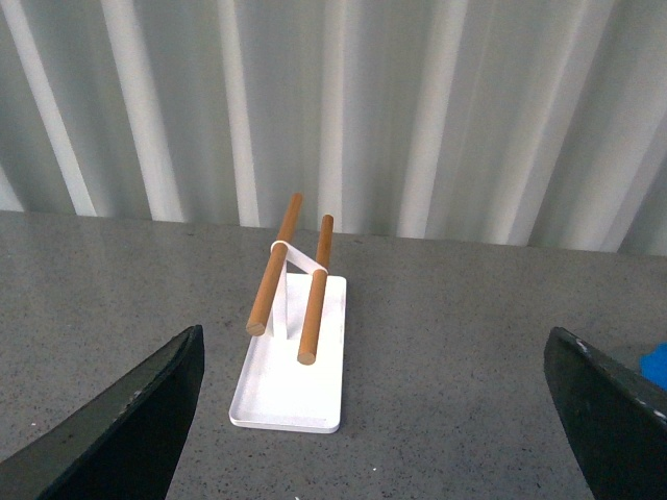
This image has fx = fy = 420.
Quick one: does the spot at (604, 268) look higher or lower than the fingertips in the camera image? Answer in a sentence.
In the camera image, the spot at (604, 268) appears higher than the fingertips.

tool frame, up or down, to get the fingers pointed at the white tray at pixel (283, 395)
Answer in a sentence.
To aim directly at the white tray at pixel (283, 395), the end effector must shift, in its own frame, down.

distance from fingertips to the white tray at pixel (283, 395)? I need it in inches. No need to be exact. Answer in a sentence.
The white tray at pixel (283, 395) is located 14in from the end effector's fingertips.

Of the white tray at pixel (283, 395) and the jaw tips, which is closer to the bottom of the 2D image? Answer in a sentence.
The white tray at pixel (283, 395) is closer to the bottom edge than the jaw tips.

